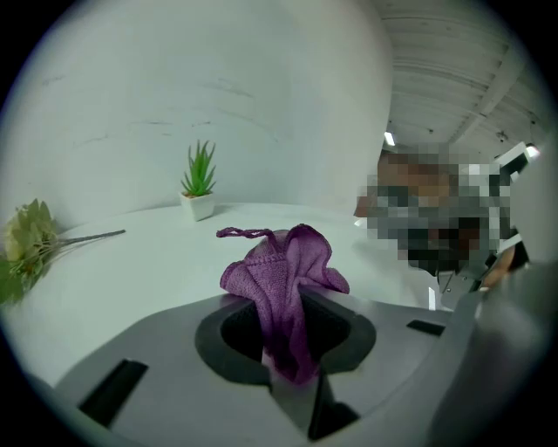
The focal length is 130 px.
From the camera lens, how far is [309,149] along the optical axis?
447 millimetres

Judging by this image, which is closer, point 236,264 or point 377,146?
point 236,264

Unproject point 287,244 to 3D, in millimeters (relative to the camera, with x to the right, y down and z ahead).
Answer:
(6, 20, 113)

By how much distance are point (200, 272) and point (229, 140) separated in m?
0.285

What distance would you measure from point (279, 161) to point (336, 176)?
0.409 metres

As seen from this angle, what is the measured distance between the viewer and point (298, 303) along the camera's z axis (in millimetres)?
90

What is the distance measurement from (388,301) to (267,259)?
17.3cm

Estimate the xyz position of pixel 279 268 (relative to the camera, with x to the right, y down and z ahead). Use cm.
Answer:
(-0.1, 3.5, 9.4)

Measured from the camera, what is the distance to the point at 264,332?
3.35 inches

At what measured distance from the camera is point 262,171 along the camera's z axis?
0.367 metres

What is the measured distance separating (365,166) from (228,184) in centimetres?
107.0

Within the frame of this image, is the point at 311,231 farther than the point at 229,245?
No

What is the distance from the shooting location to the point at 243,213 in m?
0.271

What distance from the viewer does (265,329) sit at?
0.278ft

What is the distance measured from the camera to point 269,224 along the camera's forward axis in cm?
25.0

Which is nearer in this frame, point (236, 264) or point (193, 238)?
point (236, 264)

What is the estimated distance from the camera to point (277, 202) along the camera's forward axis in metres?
0.462

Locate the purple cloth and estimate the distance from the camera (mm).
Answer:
(282, 271), 95 mm
